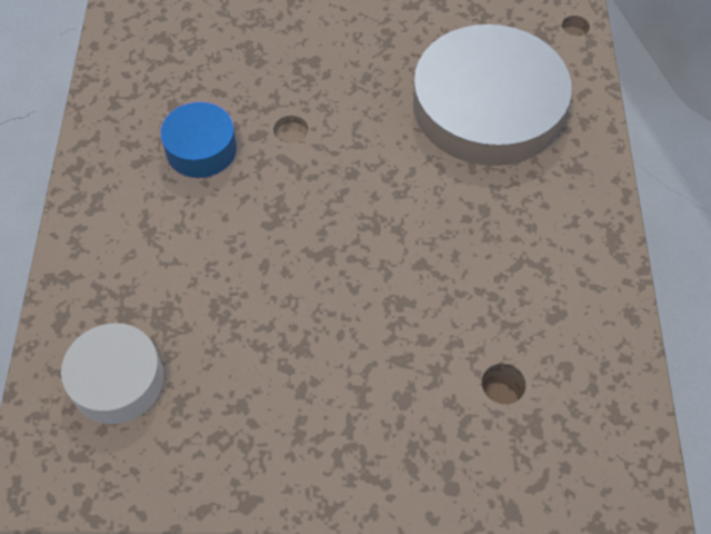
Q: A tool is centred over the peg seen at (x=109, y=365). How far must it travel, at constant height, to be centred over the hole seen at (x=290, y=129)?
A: ~3.1 inches
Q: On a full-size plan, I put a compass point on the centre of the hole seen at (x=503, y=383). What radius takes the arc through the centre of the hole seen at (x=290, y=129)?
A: ~3.5 inches
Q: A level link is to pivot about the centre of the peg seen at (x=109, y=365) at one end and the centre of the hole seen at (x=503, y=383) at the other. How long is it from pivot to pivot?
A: ~3.4 inches
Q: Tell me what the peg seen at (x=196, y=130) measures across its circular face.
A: ~0.7 inches
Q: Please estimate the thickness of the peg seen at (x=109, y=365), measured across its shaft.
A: ~0.8 inches
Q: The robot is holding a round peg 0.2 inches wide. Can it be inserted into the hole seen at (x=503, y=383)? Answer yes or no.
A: yes
